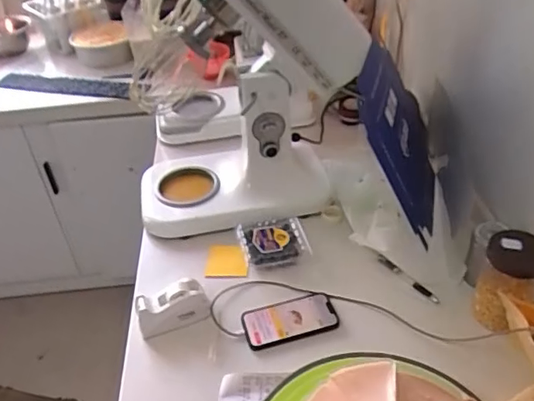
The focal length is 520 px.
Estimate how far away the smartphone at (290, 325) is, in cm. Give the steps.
Edge pixels: (244, 333), (334, 307)
Physical size parallel to the image plane ≈ 15.0 cm
Apparent size = √((334 − 244)² + (333 − 307)²) = 94 px
Depth = focal length × physical size / apparent size = 520 × 15.0 / 94 = 83.0 cm
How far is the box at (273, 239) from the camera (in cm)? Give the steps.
Edge pixels: (241, 248), (307, 237)
Physical size parallel to the image plane ≈ 12.2 cm
Apparent size = √((307 − 241)² + (248 − 237)²) = 67 px
Depth = focal length × physical size / apparent size = 520 × 12.2 / 67 = 94.7 cm
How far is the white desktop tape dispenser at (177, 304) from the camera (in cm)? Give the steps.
Edge pixels: (137, 321), (207, 296)
Physical size parallel to the image plane ≈ 11.8 cm
Apparent size = √((207 − 137)² + (321 − 296)²) = 74 px
Depth = focal length × physical size / apparent size = 520 × 11.8 / 74 = 82.9 cm
